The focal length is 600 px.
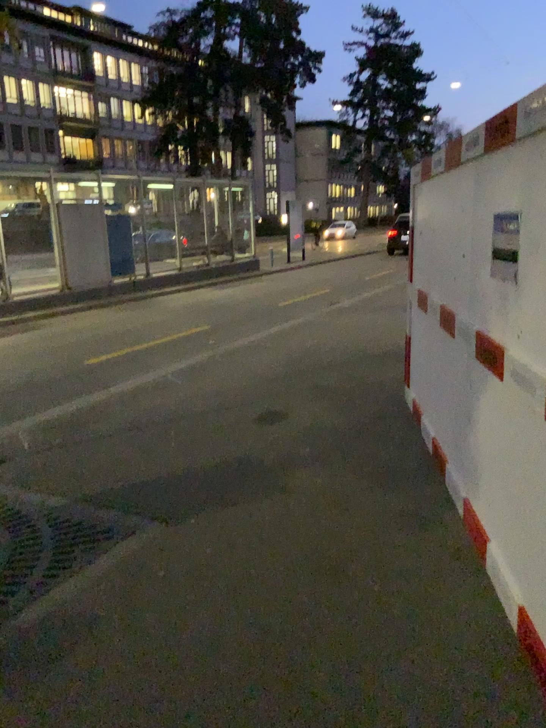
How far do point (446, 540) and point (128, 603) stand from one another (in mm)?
1656

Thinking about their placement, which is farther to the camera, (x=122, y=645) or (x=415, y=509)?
(x=415, y=509)

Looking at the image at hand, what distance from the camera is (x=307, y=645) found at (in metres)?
2.46

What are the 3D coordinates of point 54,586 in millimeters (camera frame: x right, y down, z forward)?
(-1069, 1128, 2963)

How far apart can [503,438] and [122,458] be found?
2875 millimetres

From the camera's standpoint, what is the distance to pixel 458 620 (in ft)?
8.45

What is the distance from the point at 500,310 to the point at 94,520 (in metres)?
2.58

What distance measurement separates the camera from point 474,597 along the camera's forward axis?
8.94ft

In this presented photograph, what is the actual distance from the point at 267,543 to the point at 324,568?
0.39 metres

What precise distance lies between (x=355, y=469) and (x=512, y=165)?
2389 millimetres

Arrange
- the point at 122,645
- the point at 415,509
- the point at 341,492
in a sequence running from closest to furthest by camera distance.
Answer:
the point at 122,645, the point at 415,509, the point at 341,492

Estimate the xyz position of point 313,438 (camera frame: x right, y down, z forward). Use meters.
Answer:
(0.33, 0.65, 4.81)

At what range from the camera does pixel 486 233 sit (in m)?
2.76

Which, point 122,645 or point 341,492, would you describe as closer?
point 122,645

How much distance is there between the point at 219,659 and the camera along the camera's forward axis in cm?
241

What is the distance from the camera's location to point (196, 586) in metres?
2.91

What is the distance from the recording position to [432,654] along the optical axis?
2379mm

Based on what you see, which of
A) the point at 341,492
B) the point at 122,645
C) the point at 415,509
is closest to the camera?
the point at 122,645

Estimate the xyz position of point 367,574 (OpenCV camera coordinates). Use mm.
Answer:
(462, 1063, 2936)

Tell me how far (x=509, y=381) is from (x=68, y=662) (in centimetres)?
215

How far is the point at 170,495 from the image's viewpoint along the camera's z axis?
3.91 metres

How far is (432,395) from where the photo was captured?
428cm
